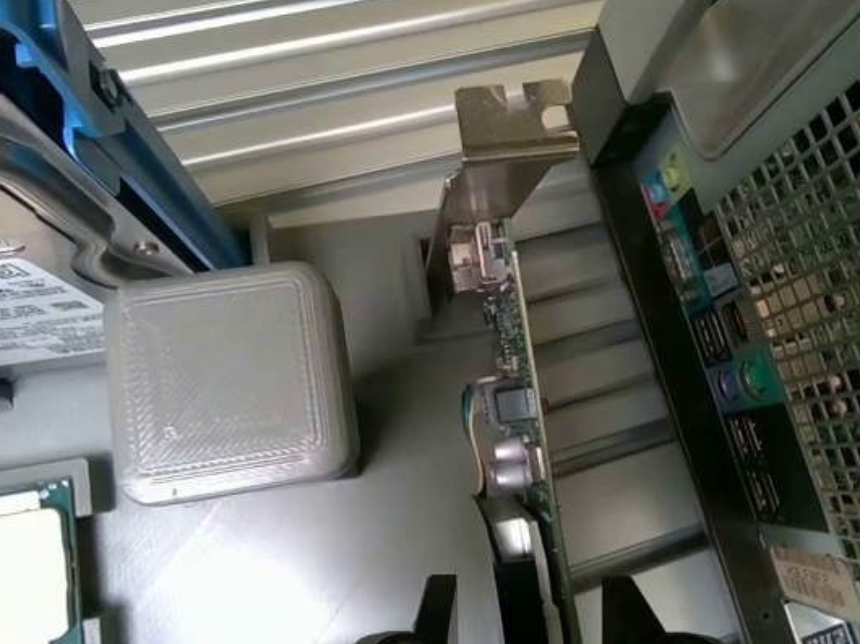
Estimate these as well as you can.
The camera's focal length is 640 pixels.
[request] Which is the far one, the grey square block or the silver bracket?
[reply] silver bracket
[request] What's the grey square block's width, in centimeters? Digits only.
[reply] 2.9
[request] Taking depth into account, what's the distance between the silver bracket at pixel (510, 135) and the grey square block at pixel (232, 378), in centimeters? Digits only.
[reply] 5.5
[request] The gpu at pixel (520, 429) is how far from the processor chip at pixel (12, 589), in centimeters? Digits only.
[reply] 15.9
[request] what depth is the processor chip at
Give it in centimeters. Digits only.
[reply] 18.3
